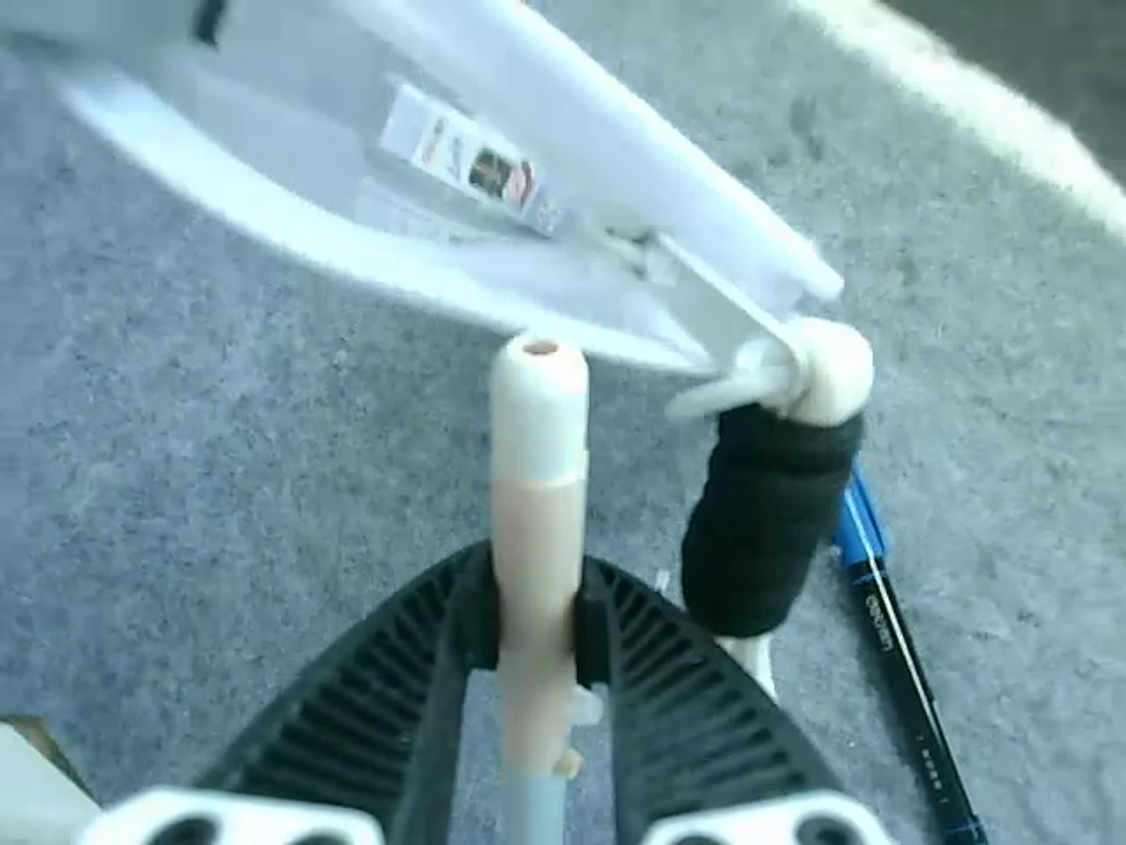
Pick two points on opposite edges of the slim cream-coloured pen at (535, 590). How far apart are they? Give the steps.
Physical size ≈ 1.2 cm
Edge pixels: (500, 590), (576, 590)
Size in pixels = 576 - 500 = 76 px
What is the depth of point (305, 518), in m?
0.245
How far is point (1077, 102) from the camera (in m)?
0.322
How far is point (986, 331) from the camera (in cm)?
27.3
